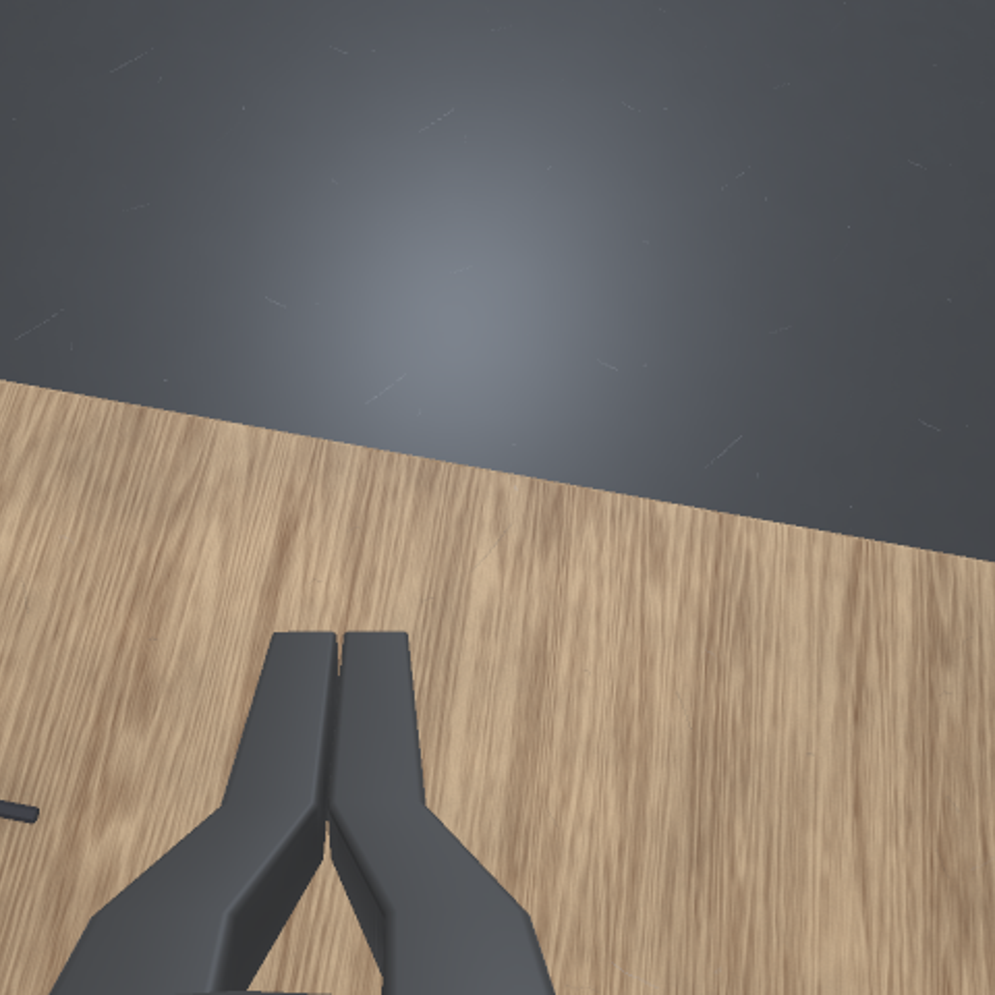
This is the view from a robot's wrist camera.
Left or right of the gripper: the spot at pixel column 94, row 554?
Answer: left
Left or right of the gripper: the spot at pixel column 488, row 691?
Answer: right
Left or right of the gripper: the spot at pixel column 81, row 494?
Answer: left
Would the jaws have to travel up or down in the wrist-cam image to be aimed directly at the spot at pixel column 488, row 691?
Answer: down
